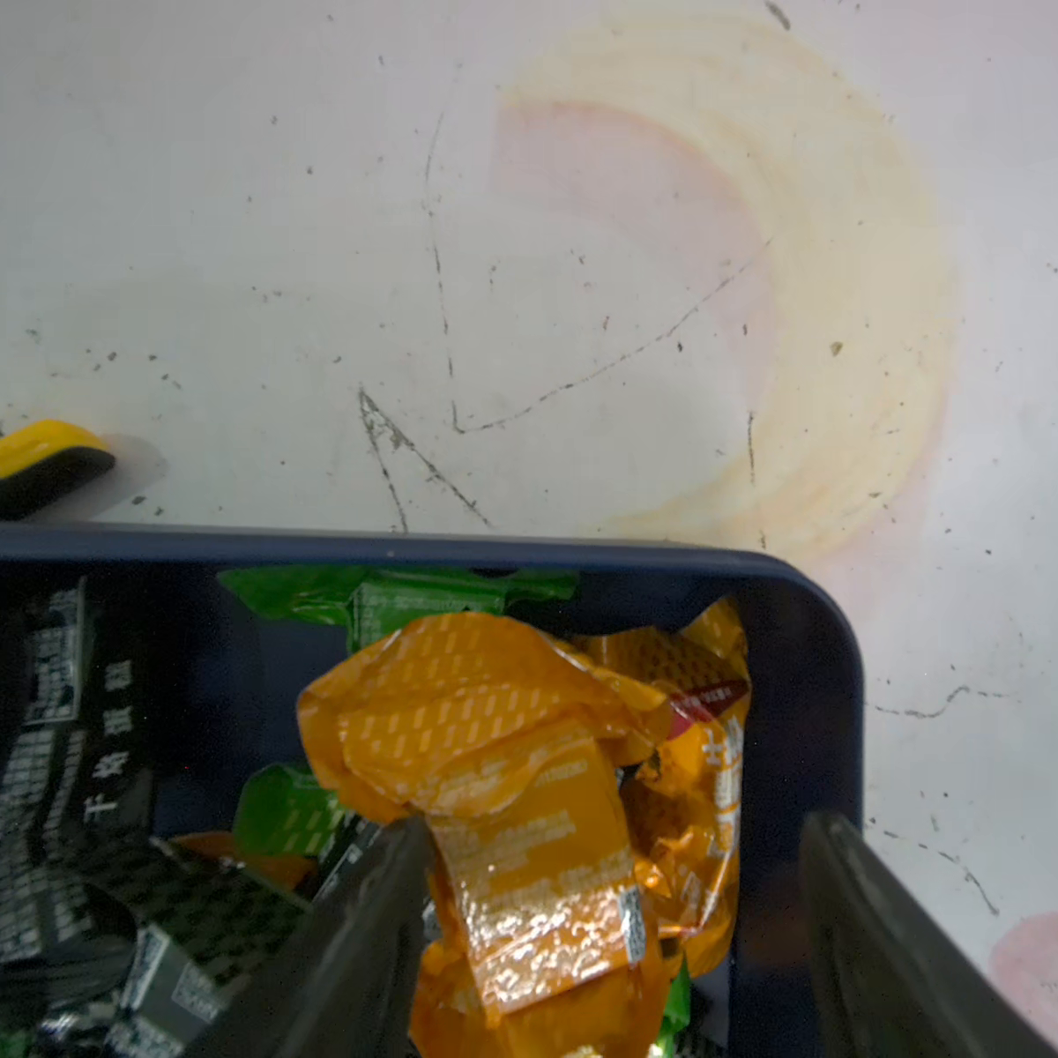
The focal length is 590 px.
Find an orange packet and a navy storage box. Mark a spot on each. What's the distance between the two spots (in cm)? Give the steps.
Orange packet: at (683, 787), depth ≈ 13.4 cm
Navy storage box: at (813, 696), depth ≈ 12.3 cm
Offset across the image ≈ 3.4 cm
Depth offset = 13.4 - 12.3 = 1.1 cm
Straight-line distance = sqrt(offset across the image^2 + depth offset^2) = sqrt(3.4^2 + 1.1^2) = 3.6 cm
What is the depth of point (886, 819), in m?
0.177
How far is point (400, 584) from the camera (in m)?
0.127
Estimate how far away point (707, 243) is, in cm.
16.6
